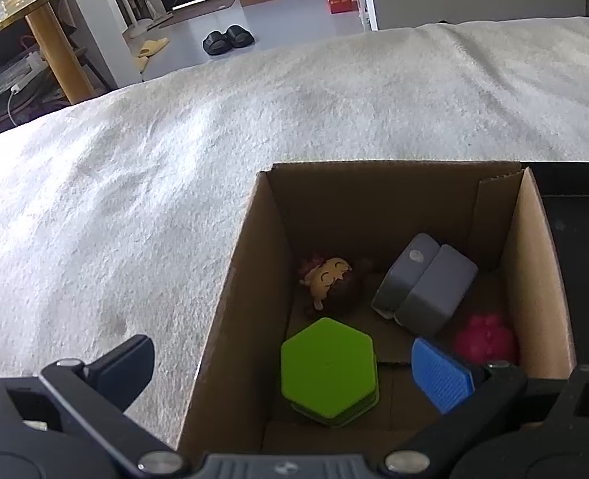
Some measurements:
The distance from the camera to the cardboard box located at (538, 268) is 0.171 m.
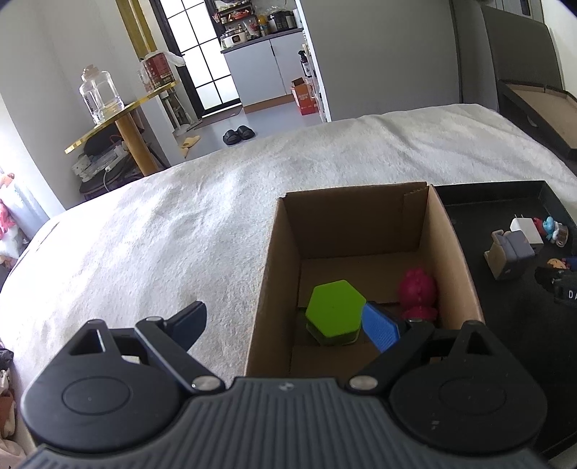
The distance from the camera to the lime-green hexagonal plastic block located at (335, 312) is 0.202 m.
